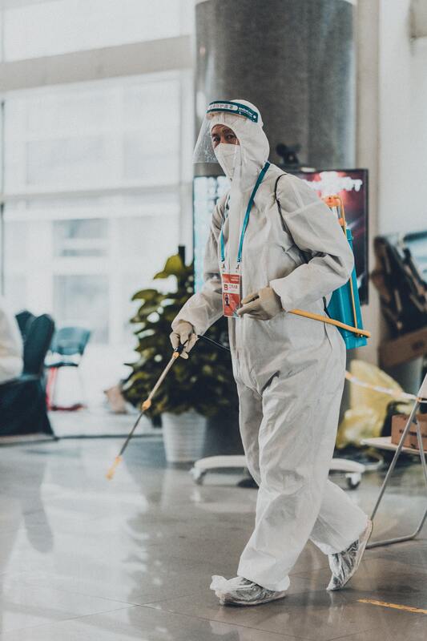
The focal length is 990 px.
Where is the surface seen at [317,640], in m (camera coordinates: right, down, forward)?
(0.28, 0.87, 2.69)

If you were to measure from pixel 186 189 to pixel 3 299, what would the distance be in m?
2.47

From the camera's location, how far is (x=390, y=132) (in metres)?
6.77

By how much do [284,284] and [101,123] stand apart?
7.60 meters

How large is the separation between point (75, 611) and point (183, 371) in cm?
310

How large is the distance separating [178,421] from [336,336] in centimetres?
312

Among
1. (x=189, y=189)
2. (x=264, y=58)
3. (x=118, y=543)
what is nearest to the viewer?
(x=118, y=543)

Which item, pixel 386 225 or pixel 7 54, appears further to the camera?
pixel 7 54

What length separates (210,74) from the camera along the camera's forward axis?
609 cm

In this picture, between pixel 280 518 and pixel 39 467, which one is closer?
pixel 280 518

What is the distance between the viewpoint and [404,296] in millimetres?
6551

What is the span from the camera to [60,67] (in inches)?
353

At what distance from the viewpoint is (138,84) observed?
894 cm

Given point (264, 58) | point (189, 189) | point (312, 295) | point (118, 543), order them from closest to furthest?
1. point (312, 295)
2. point (118, 543)
3. point (264, 58)
4. point (189, 189)

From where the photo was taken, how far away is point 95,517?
4.45 metres

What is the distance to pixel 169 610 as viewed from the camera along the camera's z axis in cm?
298

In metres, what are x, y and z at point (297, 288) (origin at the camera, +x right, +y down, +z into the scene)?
(0.25, -0.09, 2.90)

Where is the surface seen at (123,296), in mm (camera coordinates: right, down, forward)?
(-928, -253, 10289)

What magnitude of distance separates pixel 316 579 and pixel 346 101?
3.68 metres

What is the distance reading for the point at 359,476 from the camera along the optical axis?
17.1ft

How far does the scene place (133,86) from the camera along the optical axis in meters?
9.81

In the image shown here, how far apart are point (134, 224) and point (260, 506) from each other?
7243mm
